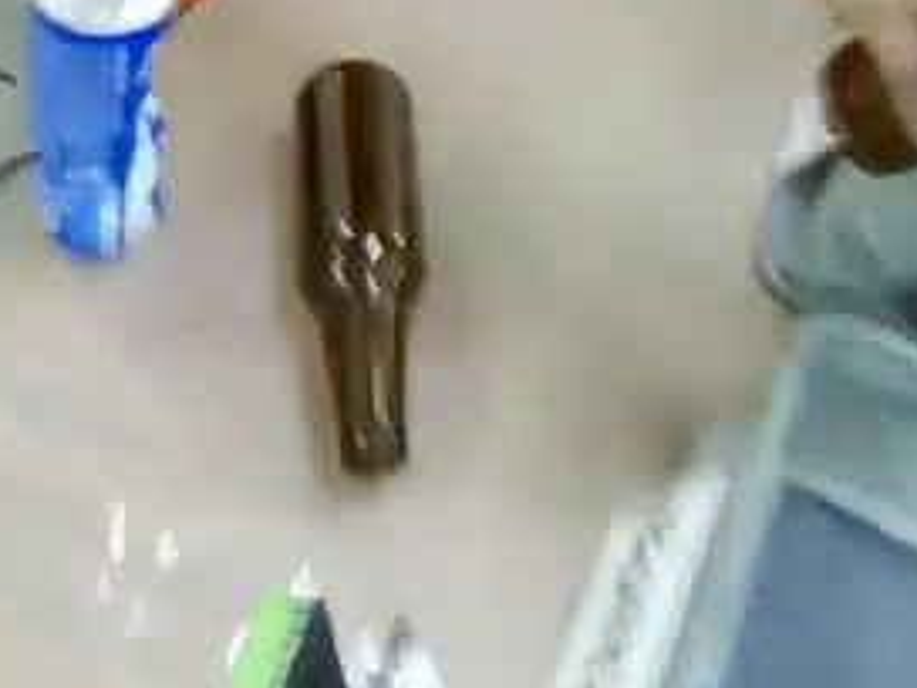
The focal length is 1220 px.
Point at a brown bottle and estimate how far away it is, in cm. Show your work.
Location: (359, 210)
Edge pixels: (298, 269), (423, 269)
Apparent size = 423 − 298 = 125 px
Physical size ≈ 5.0 cm
Distance from the camera = focal length × physical size / apparent size = 1220 × 5.0 / 125 = 48.8 cm
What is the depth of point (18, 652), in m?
0.370
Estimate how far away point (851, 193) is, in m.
0.557
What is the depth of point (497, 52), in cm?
63.4
